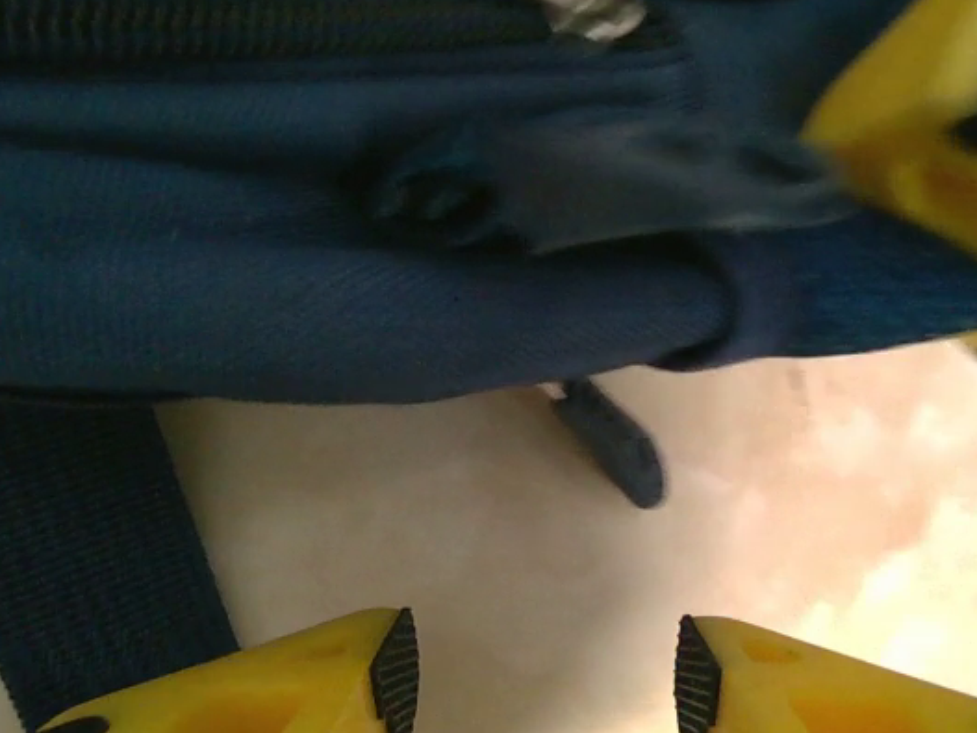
Compared with the jaws, is the bag at pixel (308, 164) on the left or the right? left
